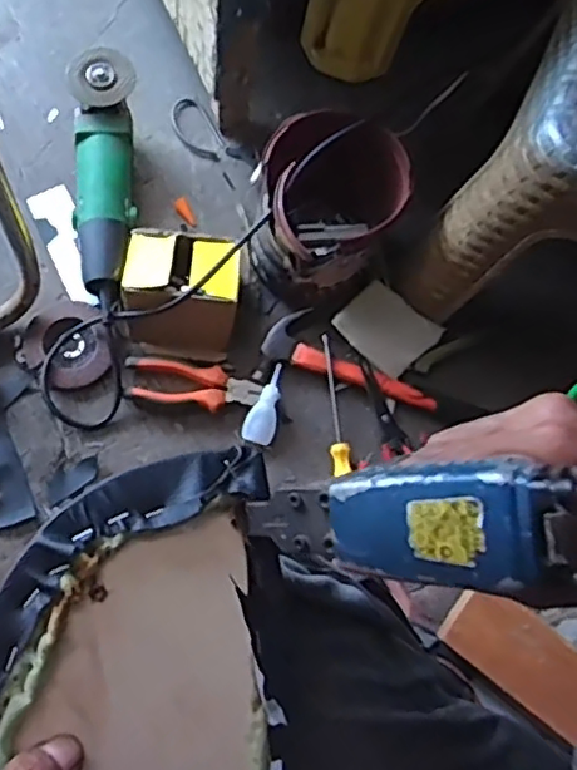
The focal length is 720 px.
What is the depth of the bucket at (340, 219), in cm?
74.4
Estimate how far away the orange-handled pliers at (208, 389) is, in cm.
76.4
